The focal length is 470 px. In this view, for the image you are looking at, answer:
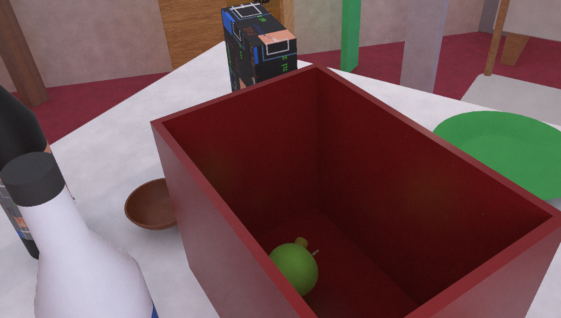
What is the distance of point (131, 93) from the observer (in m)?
2.765

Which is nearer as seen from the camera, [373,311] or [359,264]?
[373,311]

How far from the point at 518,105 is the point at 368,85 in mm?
967

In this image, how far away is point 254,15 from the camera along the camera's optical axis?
67.8cm

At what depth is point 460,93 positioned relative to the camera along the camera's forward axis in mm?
2578

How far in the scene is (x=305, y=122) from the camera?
555 millimetres

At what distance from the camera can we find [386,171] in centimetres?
48.0

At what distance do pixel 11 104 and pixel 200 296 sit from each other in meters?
0.299

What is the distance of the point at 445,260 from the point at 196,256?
0.256m

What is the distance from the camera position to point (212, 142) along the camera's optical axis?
495mm

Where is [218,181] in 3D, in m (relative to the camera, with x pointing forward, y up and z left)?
(0.528, -0.026, 0.070)

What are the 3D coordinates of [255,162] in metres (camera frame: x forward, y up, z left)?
(0.545, -0.004, 0.029)

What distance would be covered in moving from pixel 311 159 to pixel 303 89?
0.106 m

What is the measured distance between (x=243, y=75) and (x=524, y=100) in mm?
1334

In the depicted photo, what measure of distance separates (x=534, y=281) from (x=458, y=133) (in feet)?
1.430

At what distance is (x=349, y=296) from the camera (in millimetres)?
538

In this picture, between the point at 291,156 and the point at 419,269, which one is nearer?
the point at 419,269

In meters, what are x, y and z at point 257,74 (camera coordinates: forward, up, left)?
(0.621, 0.112, 0.030)

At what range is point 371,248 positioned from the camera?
0.566 metres

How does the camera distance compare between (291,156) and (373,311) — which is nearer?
(373,311)

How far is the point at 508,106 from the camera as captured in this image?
5.338ft
